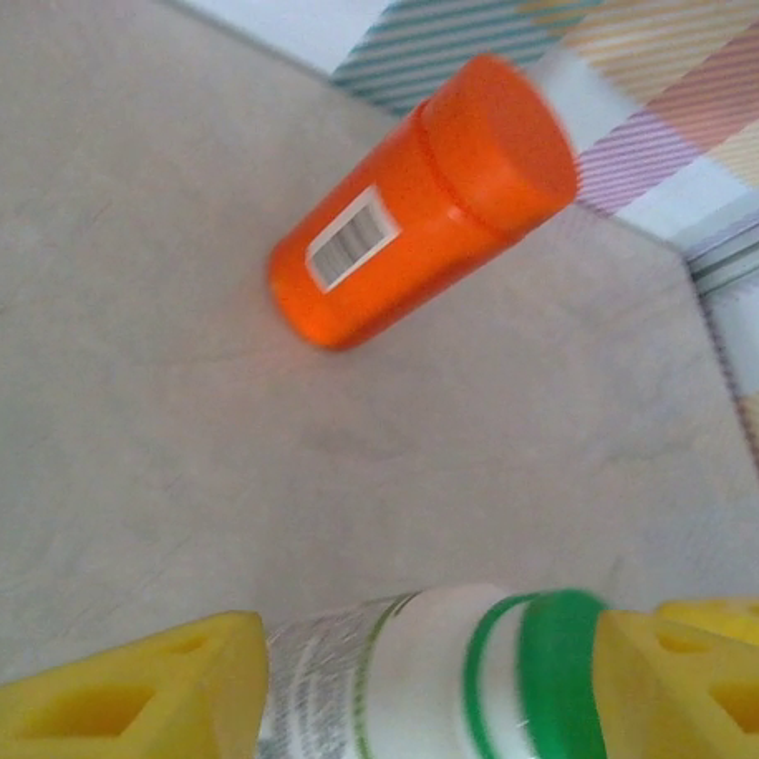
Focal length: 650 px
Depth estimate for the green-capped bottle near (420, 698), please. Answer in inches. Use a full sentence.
The range from the camera to the green-capped bottle near (420, 698) is 5.1 in.
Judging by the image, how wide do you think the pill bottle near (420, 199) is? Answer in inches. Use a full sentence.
To grasp the pill bottle near (420, 199), the gripper must open about 1.9 in.
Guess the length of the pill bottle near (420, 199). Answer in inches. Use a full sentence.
At its longest, the pill bottle near (420, 199) measures roughly 4.5 in.
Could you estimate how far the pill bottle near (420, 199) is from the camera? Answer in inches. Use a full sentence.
From the viewpoint of this photo, the pill bottle near (420, 199) is 7.5 in away.
